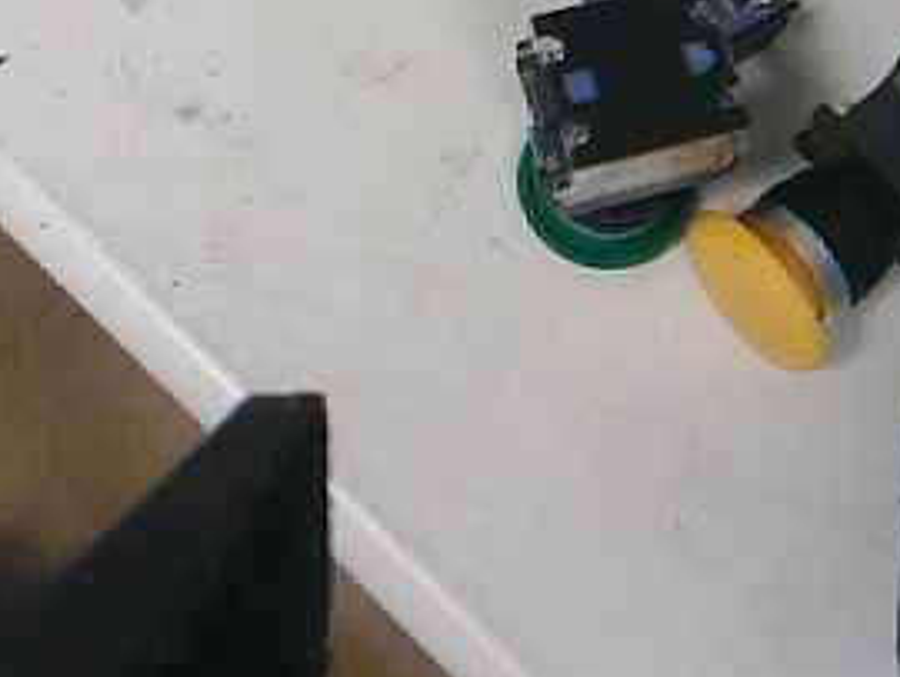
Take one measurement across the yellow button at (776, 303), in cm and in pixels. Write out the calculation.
Actual span ≈ 3.7 cm
Opposite edges: (701, 215), (824, 359)
Span in pixels = √((824 - 701)² + (359 - 215)²) = 189 px
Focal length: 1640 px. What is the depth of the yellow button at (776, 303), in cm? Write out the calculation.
Depth = focal length × actual span / span in pixels = 1640 × 3.7 / 189 = 32.1 cm
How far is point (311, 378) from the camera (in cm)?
33.4
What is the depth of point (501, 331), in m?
0.340
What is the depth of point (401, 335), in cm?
33.8
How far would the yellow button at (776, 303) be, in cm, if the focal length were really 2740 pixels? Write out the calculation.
Depth = focal length × actual span / span in pixels = 2740 × 3.7 / 189 = 53.6 cm
